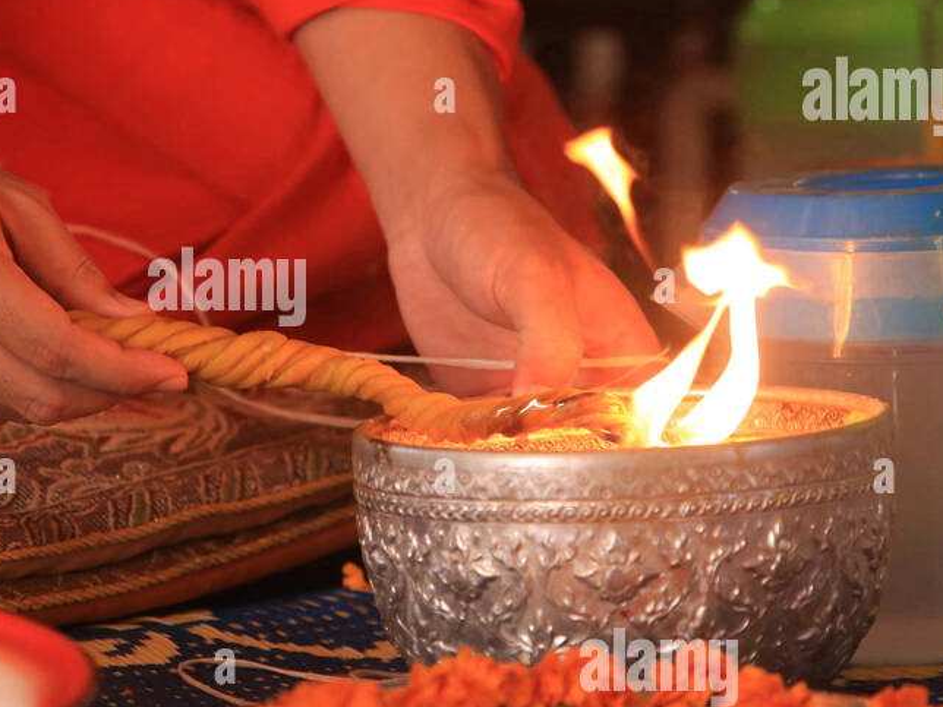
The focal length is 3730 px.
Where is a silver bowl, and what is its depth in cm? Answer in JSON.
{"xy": [634, 540], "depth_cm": 117.7}
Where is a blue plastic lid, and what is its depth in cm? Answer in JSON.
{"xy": [871, 246], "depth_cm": 129.7}
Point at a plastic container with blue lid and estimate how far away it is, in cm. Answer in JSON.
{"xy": [905, 360], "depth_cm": 130.1}
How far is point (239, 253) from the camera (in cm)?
158.1
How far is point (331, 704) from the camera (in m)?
1.105
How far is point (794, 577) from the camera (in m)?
1.192
